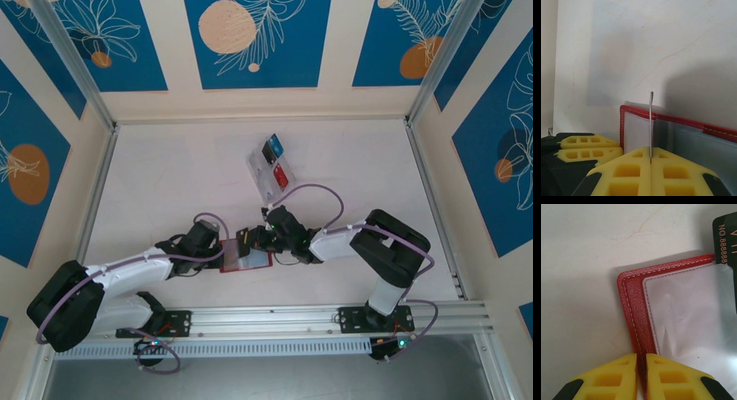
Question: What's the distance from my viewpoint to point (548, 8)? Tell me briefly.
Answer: Estimated at 51.3 centimeters.

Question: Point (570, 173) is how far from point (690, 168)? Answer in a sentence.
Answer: I'd say 10.9 centimeters.

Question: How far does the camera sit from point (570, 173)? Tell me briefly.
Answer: Around 13.6 centimeters.

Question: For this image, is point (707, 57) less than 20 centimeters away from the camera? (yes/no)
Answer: Yes

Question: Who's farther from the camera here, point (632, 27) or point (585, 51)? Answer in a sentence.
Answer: Point (585, 51), it's more distant.

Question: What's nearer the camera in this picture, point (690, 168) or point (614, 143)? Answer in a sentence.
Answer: Point (690, 168) is closer.

